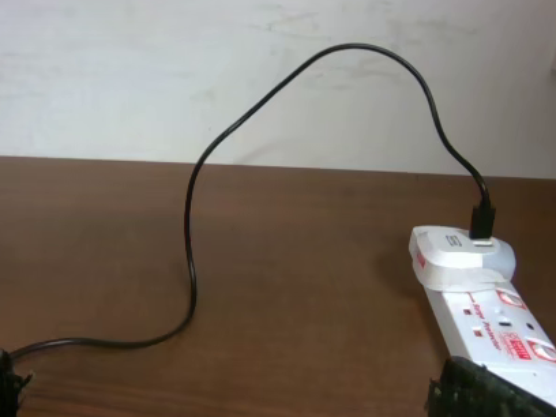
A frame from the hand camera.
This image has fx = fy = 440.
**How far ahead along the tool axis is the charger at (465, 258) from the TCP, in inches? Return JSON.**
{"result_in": 9.2}

